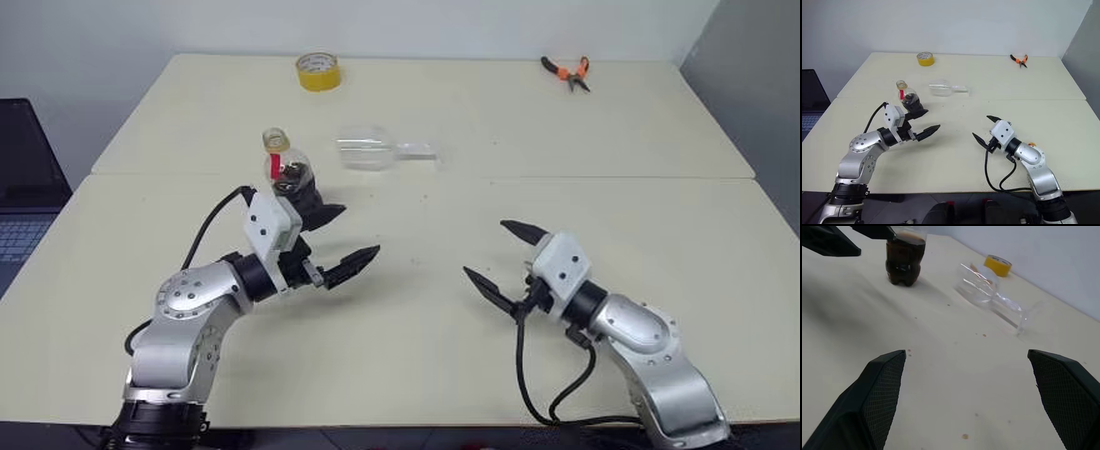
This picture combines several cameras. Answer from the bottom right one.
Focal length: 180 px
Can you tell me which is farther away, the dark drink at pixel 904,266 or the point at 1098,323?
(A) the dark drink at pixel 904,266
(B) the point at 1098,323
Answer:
(B) the point at 1098,323
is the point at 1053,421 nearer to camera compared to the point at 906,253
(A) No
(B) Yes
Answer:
(B) Yes
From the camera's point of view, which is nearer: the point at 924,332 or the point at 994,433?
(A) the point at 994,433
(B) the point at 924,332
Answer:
(A) the point at 994,433
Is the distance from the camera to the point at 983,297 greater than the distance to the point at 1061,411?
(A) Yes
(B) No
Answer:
(A) Yes
